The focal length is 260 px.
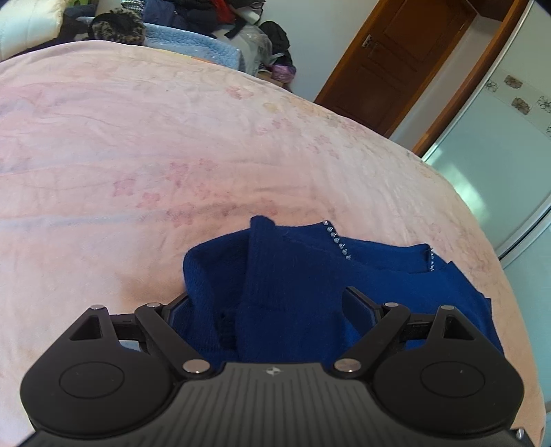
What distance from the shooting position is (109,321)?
7.4 cm

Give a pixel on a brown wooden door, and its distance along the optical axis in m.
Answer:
(389, 65), 1.830 m

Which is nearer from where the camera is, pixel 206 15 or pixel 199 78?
pixel 199 78

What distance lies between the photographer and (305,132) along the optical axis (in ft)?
1.282

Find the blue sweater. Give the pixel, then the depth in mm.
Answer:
(309, 292), 162 mm

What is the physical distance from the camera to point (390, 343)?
6.8 centimetres

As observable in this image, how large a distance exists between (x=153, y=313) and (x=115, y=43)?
20.60 inches

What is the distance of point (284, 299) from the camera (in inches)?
5.88

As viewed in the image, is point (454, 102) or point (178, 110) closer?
point (178, 110)

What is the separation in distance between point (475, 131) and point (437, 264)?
1.192 meters

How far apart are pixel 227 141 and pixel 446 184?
745 mm

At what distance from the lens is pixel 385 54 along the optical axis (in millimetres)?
1754

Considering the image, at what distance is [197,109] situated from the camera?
11.30 inches

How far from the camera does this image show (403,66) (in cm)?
182.1

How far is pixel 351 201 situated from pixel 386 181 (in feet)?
0.523

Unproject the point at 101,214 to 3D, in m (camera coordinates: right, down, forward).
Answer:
(-0.115, -0.010, 0.146)

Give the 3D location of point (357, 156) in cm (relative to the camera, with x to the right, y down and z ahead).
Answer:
(15.3, -13.1, 43.7)

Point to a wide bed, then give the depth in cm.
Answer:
[172,155], 21.3 cm

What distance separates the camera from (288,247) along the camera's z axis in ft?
0.570

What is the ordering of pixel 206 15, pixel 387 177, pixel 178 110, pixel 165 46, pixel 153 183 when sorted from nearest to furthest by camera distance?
pixel 153 183, pixel 178 110, pixel 387 177, pixel 165 46, pixel 206 15
